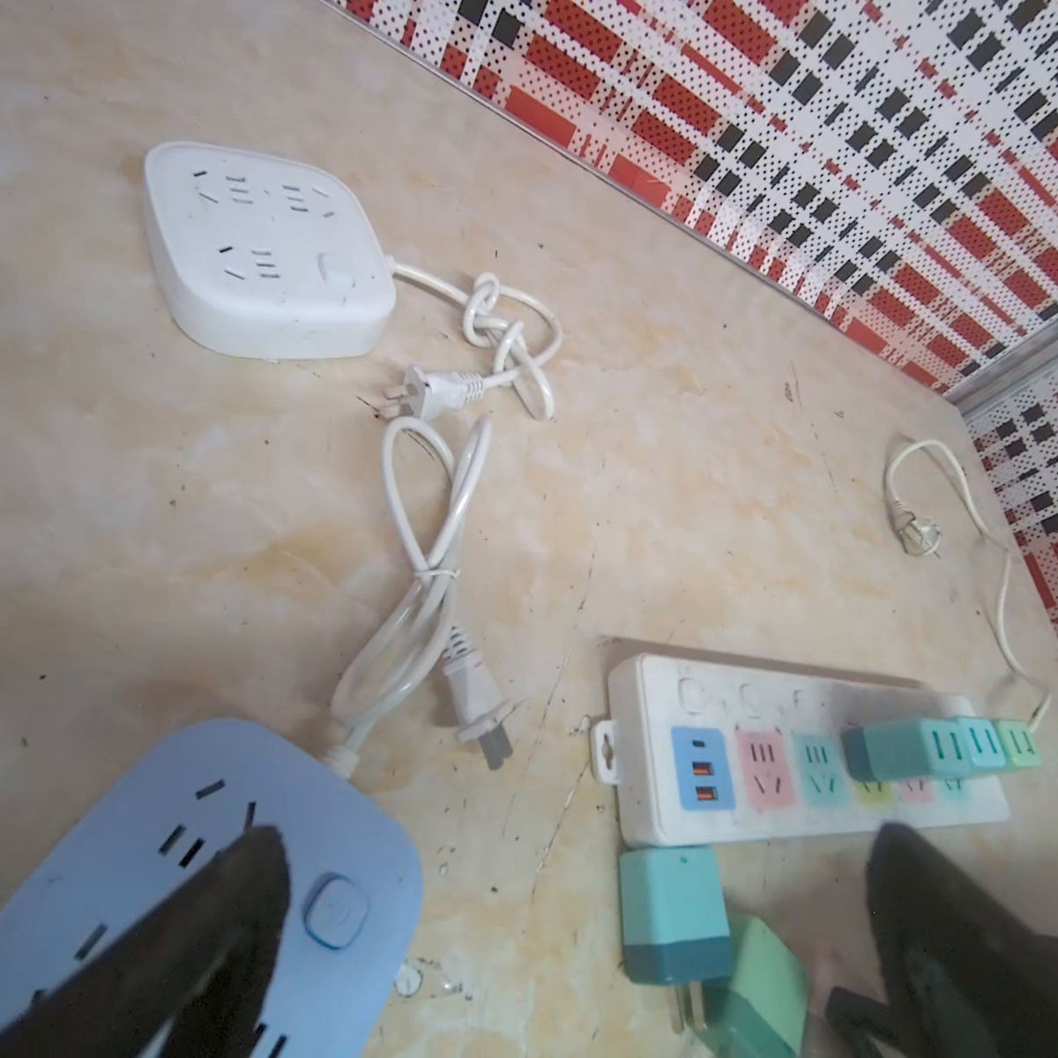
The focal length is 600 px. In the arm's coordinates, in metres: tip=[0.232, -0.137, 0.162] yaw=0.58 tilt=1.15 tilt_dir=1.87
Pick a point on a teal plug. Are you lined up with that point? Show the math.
Teal plug: at (678, 945)
Going straight down, the gripper lands at: (364, 905)
Error right in the picture ≈ 0.127 m
Error up in the picture ≈ -0.009 m
Picture right, in the arm's axes = (cos(yaw), sin(yaw)) = (cos(0.58), sin(0.58)) = (0.836, 0.548)
Picture up, in the arm's axes = (-sin(yaw), cos(yaw)) = (-0.548, 0.836)
Move = error right · picture right + error up · picture up = 0.127 · (0.836, 0.548) + (-0.009) · (-0.548, 0.836) = (0.111, 0.062) m
Target = tip + move = (0.232, -0.137) + (0.111, 0.062) = (0.343, -0.075) m
Distance to move = √(0.111² + 0.062²) = 0.127 m
Lined up (within 0.02 m)? 0.127 ≥ 0.02, so no
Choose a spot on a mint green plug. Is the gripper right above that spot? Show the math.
Mint green plug: at (754, 1004)
Going straight down, the gripper lands at: (364, 905)
Error right in the picture ≈ 0.164 m
Error up in the picture ≈ -0.027 m
Picture right, in the arm's axes = (cos(yaw), sin(yaw)) = (cos(0.58), sin(0.58)) = (0.836, 0.548)
Picture up, in the arm's axes = (-sin(yaw), cos(yaw)) = (-0.548, 0.836)
Move = error right · picture right + error up · picture up = 0.164 · (0.836, 0.548) + (-0.027) · (-0.548, 0.836) = (0.152, 0.067) m
Target = tip + move = (0.232, -0.137) + (0.152, 0.067) = (0.384, -0.070) m
Distance to move = √(0.152² + 0.067²) = 0.166 m
Lined up (within 0.02 m)? 0.166 ≥ 0.02, so no
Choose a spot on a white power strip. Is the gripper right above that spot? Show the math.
White power strip: at (718, 747)
Going straight down, the gripper lands at: (364, 905)
Error right in the picture ≈ 0.157 m
Error up in the picture ≈ 0.066 m
Picture right, in the arm's axes = (cos(yaw), sin(yaw)) = (cos(0.58), sin(0.58)) = (0.836, 0.548)
Picture up, in the arm's axes = (-sin(yaw), cos(yaw)) = (-0.548, 0.836)
Move = error right · picture right + error up · picture up = 0.157 · (0.836, 0.548) + 0.066 · (-0.548, 0.836) = (0.095, 0.141) m
Target = tip + move = (0.232, -0.137) + (0.095, 0.141) = (0.327, 0.004) m
Distance to move = √(0.095² + 0.141²) = 0.170 m
Lined up (within 0.02 m)? 0.170 ≥ 0.02, so no
